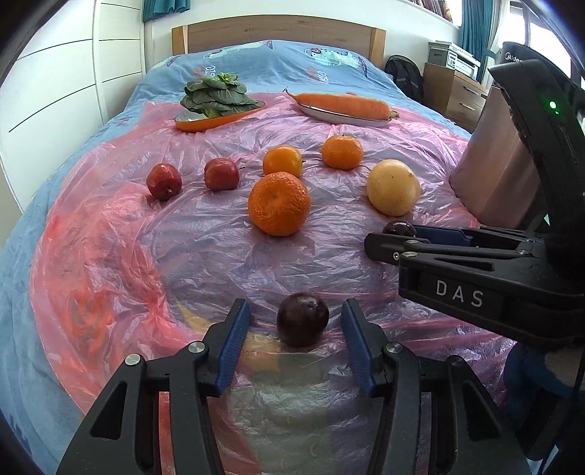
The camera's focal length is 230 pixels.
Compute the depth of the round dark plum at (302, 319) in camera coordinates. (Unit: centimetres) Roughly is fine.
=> 10
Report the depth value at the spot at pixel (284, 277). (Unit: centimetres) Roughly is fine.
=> 13
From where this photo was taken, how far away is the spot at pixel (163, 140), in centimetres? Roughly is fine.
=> 27
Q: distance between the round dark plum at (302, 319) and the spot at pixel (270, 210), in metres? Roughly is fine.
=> 0.07
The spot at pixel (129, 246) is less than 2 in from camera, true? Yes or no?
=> No
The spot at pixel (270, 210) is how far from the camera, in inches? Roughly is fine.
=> 6
